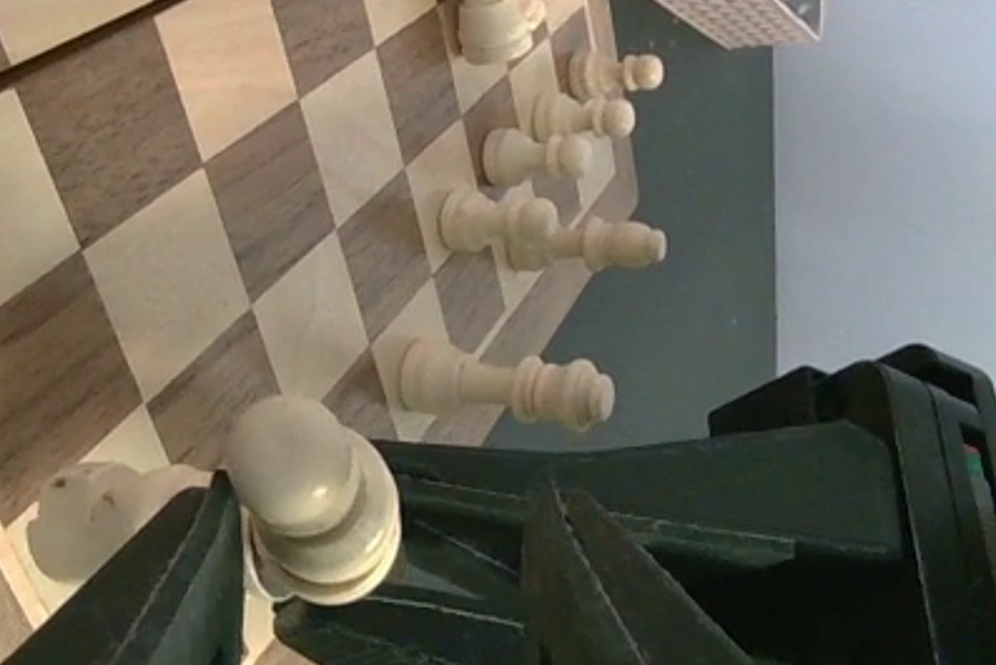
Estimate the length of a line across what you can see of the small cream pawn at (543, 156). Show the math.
Actual size ~ 2.9 cm
Edges: (482, 156), (590, 156)
Size in pixels = 590 - 482 = 108 px
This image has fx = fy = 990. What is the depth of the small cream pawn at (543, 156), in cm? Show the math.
Depth = focal length * actual size / size in pixels = 990 * 2.9 / 108 = 26.6 cm
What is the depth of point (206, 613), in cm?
7.7
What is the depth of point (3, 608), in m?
0.143
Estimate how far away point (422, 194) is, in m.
0.241
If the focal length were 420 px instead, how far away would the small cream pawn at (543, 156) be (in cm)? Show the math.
Depth = focal length * actual size / size in pixels = 420 * 2.9 / 108 = 11.3 cm
